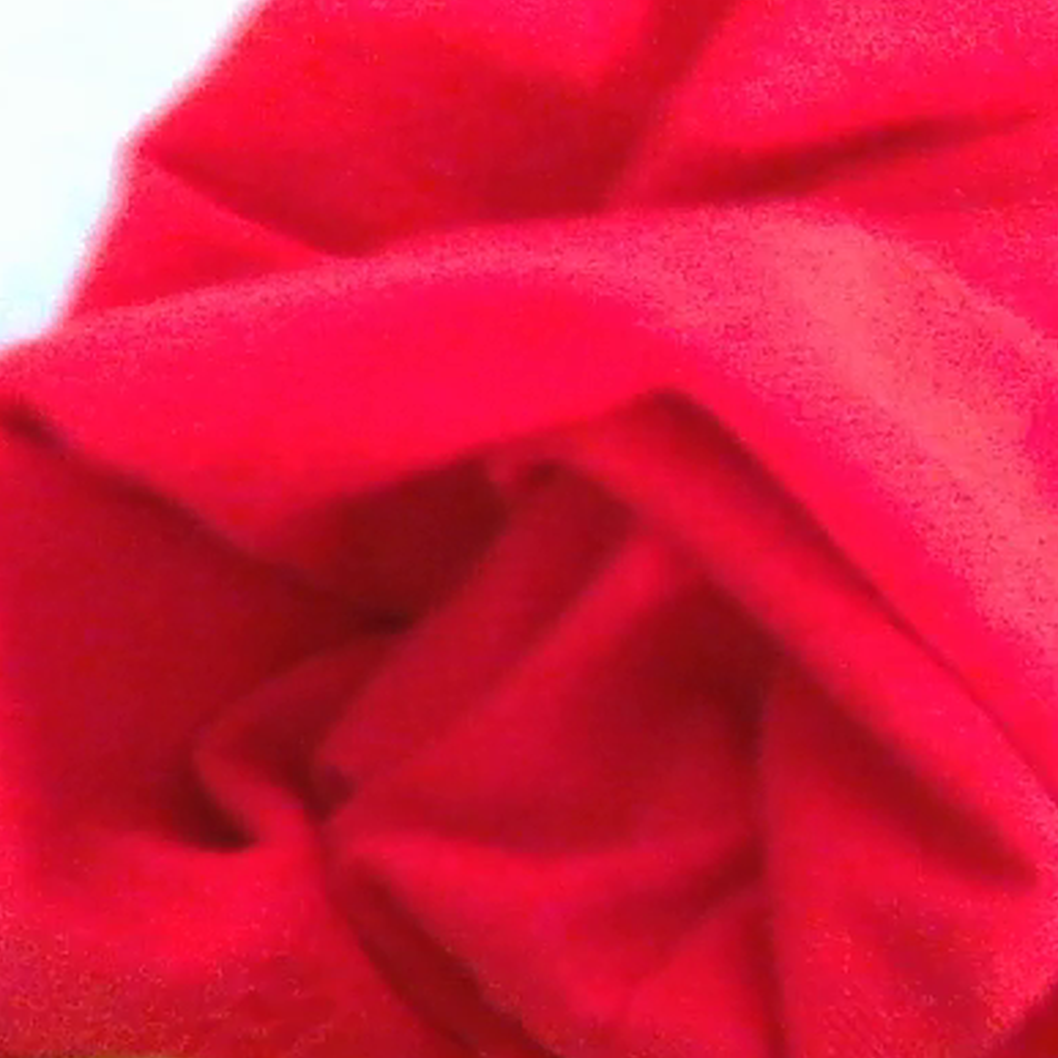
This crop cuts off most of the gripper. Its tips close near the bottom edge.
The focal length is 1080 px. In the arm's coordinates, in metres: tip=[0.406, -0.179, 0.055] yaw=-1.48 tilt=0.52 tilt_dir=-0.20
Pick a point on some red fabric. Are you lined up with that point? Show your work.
Red fabric: pixel (731, 364)
Spot straight below the gripper: (469, 1014)
Gap right in the image ≈ 0.013 m
Gap up in the image ≈ 0.049 m
Image right, in the arm's axes = (cos(yaw), sin(yaw)) = (cos(-1.48), sin(-1.48)) = (0.091, -0.996)
Image up, in the arm's axes = (-sin(yaw), cos(yaw)) = (0.996, 0.091)
Move = gap right · image right + gap up · image up = 0.013 · (0.091, -0.996) + 0.049 · (0.996, 0.091) = (0.050, -0.008) m
Target = tip + move = (0.406, -0.179) + (0.050, -0.008) = (0.456, -0.187) m
Distance to move = √(0.050² + (-0.008)²) = 0.051 m
Lined up (within 0.02 m)? 0.051 ≥ 0.02, so no
